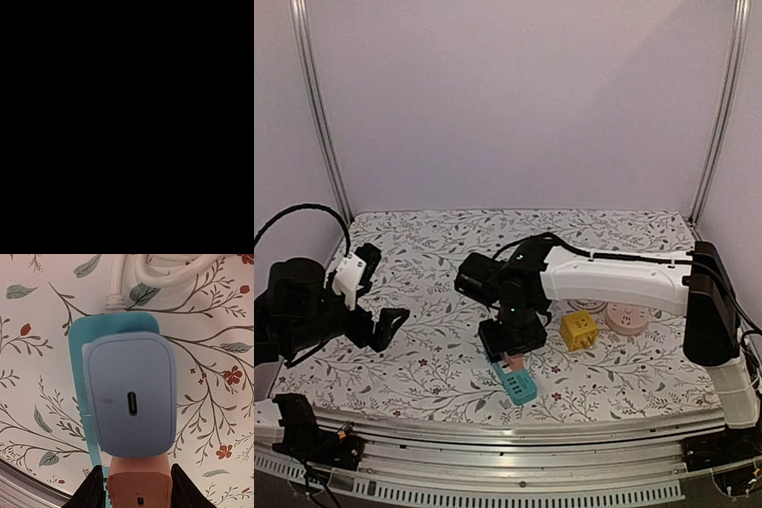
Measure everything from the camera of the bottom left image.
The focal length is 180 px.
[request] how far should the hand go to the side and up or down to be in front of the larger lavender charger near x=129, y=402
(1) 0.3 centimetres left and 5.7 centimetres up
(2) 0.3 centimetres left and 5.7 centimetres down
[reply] 1
